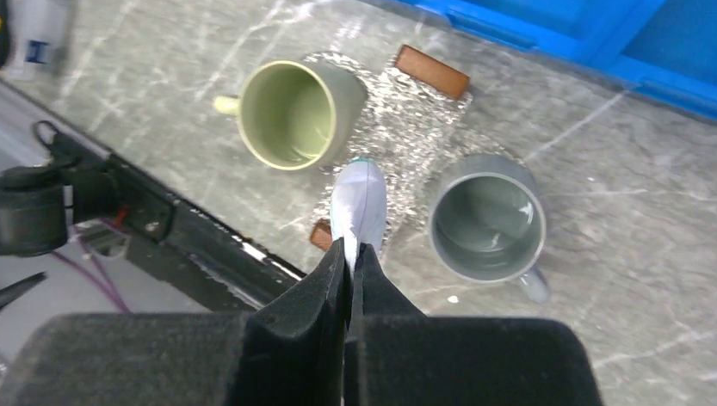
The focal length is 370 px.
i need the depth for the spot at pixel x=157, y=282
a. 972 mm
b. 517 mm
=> b
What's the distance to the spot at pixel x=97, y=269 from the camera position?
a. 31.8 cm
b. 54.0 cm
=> b
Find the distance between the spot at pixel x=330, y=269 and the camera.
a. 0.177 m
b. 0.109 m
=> b
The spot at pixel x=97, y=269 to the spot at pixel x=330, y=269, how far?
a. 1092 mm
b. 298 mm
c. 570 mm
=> c
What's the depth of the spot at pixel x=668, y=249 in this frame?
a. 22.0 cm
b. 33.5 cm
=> b
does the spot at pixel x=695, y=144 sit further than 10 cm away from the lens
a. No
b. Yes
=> b
